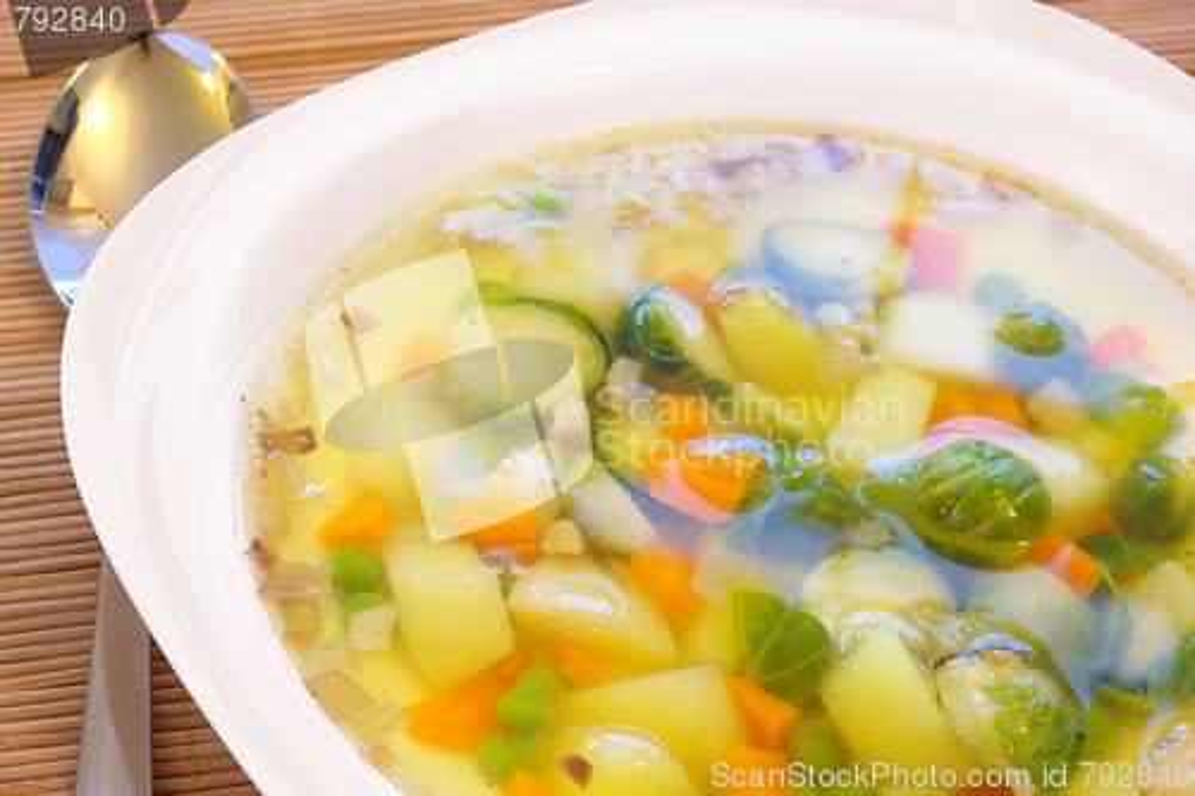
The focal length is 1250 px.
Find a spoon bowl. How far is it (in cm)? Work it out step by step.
Location: (125, 142)
Opposite edges: (34, 249), (204, 44)
Apparent size = sqrt((204 - 34)^2 + (249 - 44)^2) = 266 px
Actual size: about 5.5 cm
Distance from the camera = focal length * actual size / apparent size = 1250 * 5.5 / 266 = 25.8 cm
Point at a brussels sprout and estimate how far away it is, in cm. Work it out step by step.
Location: (1014, 711)
Opposite edges: (957, 656), (1074, 768)
Apparent size = sqrt((1074 - 957)^2 + (768 - 656)^2) = 162 px
Actual size: about 2.4 cm
Distance from the camera = focal length * actual size / apparent size = 1250 * 2.4 / 162 = 18.5 cm
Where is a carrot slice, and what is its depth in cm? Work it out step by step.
Location: (701, 481)
Opposite edges: (648, 479), (751, 484)
Apparent size = sqrt((751 - 648)^2 + (484 - 479)^2) = 103 px
Actual size: about 1.7 cm
Distance from the camera = focal length * actual size / apparent size = 1250 * 1.7 / 103 = 20.6 cm
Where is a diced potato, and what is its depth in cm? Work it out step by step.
Location: (668, 713)
Opposite edges: (558, 699), (746, 727)
Apparent size = sqrt((746 - 558)^2 + (727 - 699)^2) = 190 px
Actual size: about 2.9 cm
Distance from the camera = focal length * actual size / apparent size = 1250 * 2.9 / 190 = 19.1 cm
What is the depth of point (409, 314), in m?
0.229
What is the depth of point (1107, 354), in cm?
22.6
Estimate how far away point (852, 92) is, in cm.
24.7
